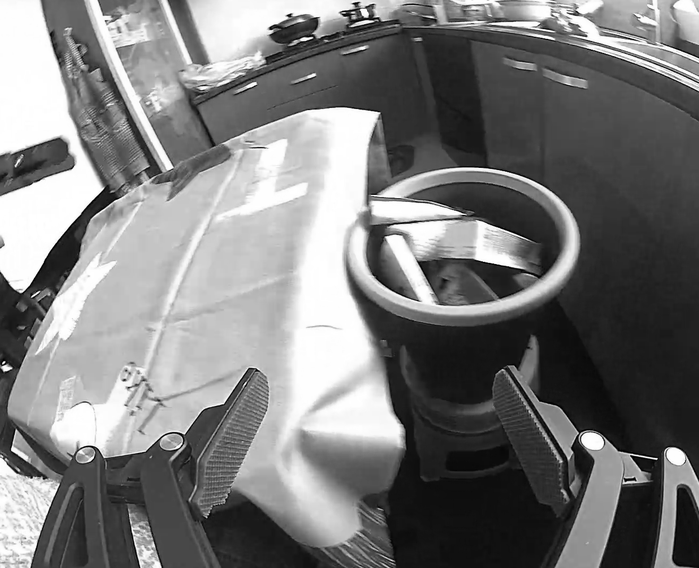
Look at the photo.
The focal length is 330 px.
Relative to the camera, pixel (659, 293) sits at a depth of 375 millimeters.
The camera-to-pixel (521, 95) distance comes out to 662 millimeters.
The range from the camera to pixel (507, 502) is 598 millimeters.
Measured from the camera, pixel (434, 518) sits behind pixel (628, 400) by 129 millimeters.
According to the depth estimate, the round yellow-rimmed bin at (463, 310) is 245 millimeters from the camera.
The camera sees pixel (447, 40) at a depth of 969 millimeters.
